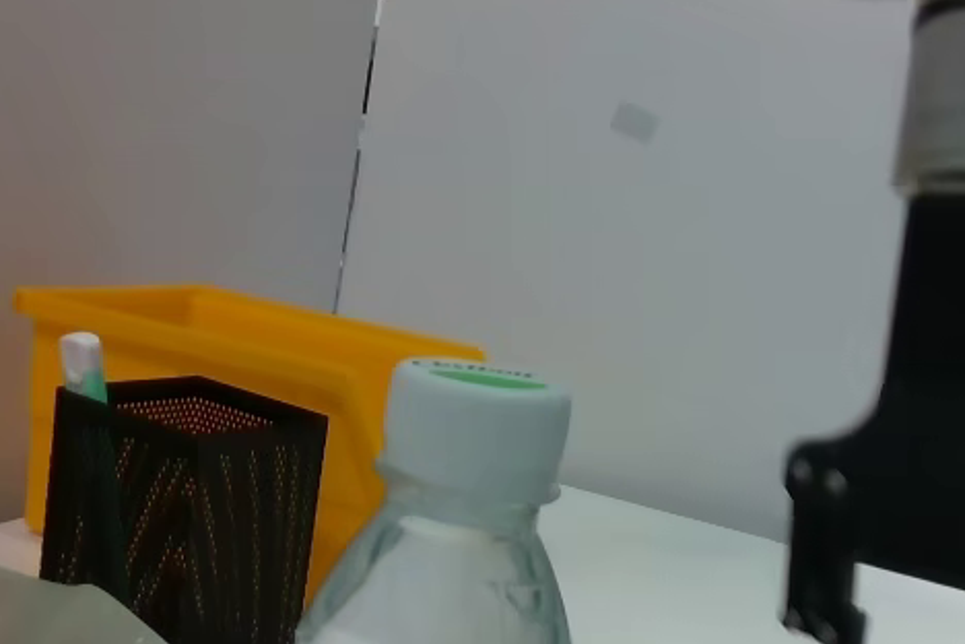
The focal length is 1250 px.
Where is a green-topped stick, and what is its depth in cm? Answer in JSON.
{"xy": [85, 360], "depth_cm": 45.1}
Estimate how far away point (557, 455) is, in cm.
21.6
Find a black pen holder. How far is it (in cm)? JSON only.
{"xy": [184, 521], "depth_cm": 43.1}
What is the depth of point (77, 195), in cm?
67.5
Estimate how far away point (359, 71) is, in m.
0.90
